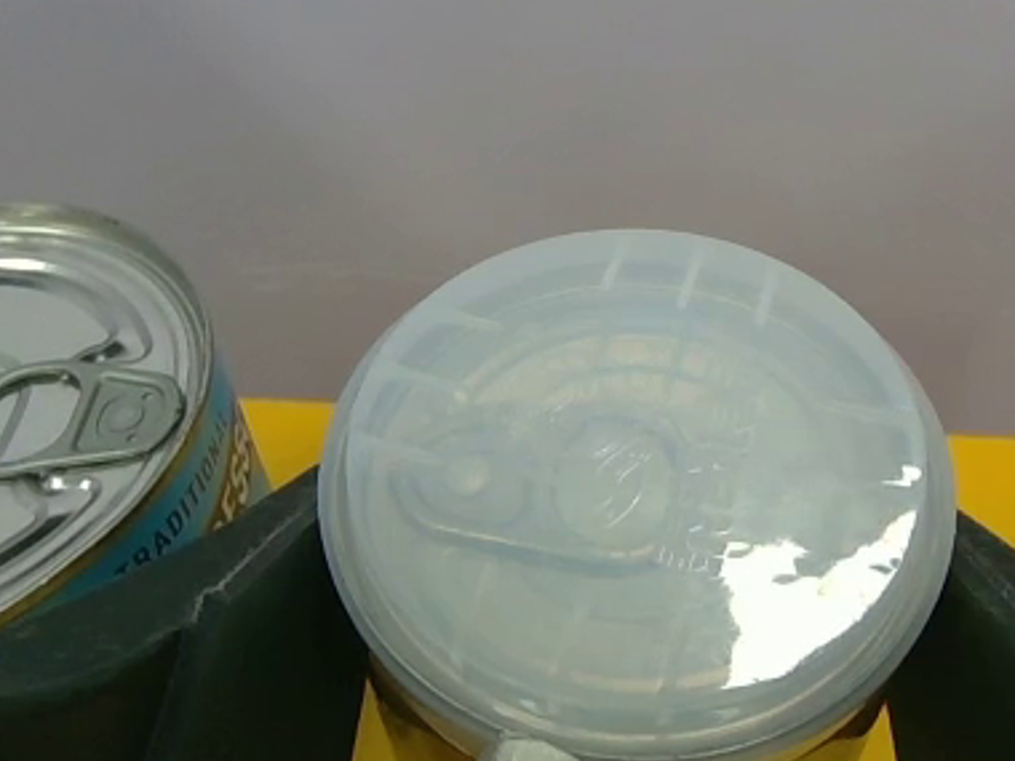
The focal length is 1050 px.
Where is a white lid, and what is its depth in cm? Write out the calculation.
Position in the image: (637, 484)
Opposite edges: (321, 499), (952, 499)
Size in pixels = 952 - 321 = 631 px
True size: about 6.3 cm
Depth = focal length * true size / size in pixels = 1050 * 6.3 / 631 = 10.5 cm
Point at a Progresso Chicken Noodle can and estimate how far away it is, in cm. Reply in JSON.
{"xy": [9, 425], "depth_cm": 14.8}
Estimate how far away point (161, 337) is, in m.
0.16
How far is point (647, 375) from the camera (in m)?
0.11
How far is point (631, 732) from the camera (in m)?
0.09
